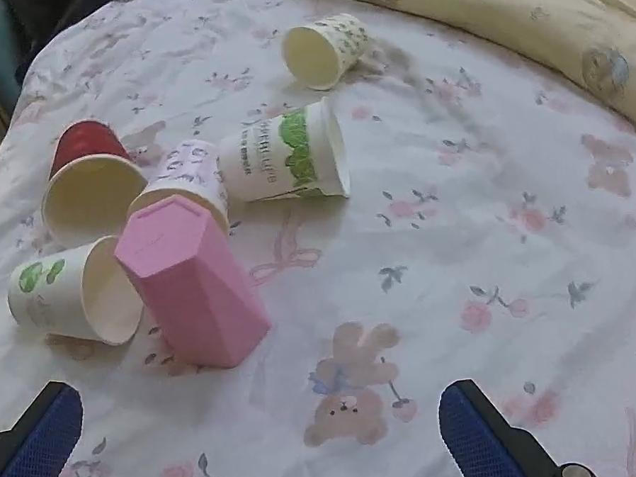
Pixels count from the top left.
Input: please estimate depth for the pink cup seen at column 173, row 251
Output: The z-distance from the camera to the pink cup seen at column 173, row 251 is 20.6 centimeters.
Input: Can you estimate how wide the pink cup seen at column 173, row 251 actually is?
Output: A gripper closing on the pink cup seen at column 173, row 251 needs an opening of about 5.4 centimeters.
